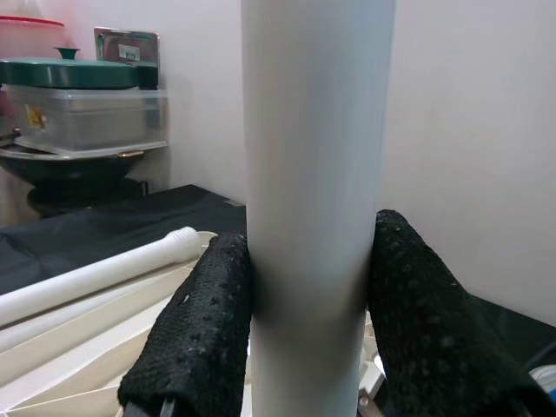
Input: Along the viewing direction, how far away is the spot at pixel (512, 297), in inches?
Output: About 22.9 in.
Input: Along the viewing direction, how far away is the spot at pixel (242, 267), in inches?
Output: About 3.2 in.
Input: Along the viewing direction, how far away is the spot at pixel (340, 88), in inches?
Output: About 2.6 in.
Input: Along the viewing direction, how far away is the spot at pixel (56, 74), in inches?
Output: About 30.6 in.
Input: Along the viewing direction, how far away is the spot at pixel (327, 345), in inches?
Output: About 3.4 in.
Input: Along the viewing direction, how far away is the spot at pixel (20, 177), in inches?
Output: About 31.8 in.
